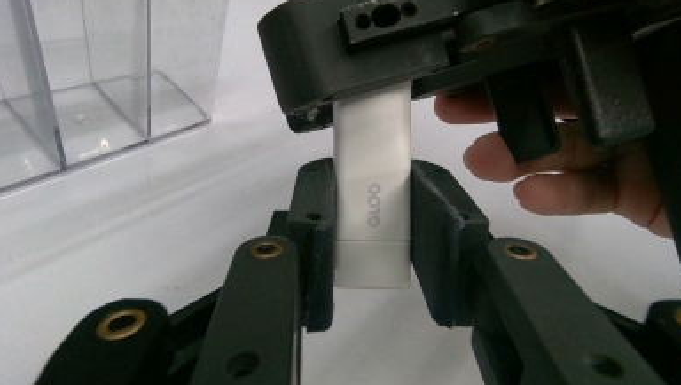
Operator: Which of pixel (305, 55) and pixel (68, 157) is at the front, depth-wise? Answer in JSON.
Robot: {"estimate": "pixel (305, 55)"}
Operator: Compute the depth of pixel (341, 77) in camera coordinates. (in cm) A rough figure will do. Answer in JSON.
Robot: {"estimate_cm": 9}
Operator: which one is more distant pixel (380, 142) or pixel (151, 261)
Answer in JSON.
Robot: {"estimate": "pixel (151, 261)"}
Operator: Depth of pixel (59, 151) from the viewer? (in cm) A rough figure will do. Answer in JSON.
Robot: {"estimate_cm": 17}
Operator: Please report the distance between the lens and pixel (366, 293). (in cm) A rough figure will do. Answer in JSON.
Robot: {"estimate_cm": 19}
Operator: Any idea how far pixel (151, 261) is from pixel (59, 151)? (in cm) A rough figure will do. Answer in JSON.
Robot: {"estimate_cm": 7}
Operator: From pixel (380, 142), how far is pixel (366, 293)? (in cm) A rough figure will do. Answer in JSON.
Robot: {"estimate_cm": 11}
